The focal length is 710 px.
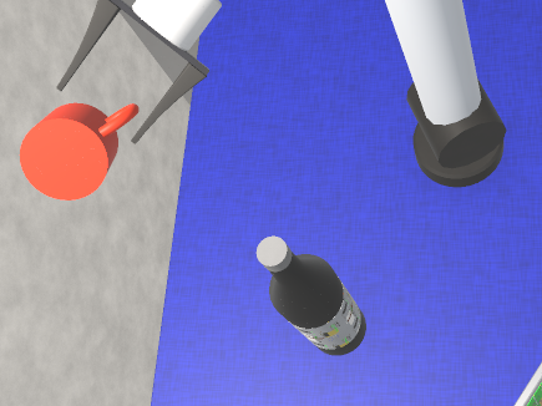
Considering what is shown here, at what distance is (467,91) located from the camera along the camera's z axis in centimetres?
80.5

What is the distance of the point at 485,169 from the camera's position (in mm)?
927

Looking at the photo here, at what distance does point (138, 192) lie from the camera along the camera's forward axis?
1574 mm

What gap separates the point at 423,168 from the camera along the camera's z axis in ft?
3.17

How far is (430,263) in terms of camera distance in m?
0.93

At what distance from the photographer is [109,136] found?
699mm

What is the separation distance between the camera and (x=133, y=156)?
156.2 cm

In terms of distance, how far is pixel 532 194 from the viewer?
0.93m
